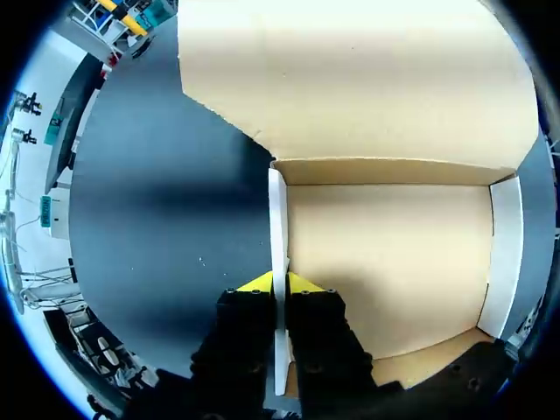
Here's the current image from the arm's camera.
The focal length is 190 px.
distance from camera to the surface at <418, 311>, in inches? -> That's 3.4 in.
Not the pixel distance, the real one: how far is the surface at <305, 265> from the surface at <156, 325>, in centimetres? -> Around 17.3 cm.
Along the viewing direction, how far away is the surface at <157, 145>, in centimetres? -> The camera is 14.2 cm from the surface at <157, 145>.
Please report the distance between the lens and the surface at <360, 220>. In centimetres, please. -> 9.8 cm, roughly.
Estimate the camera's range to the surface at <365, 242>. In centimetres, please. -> The camera is 9.7 cm from the surface at <365, 242>.
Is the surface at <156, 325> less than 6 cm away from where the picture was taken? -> No
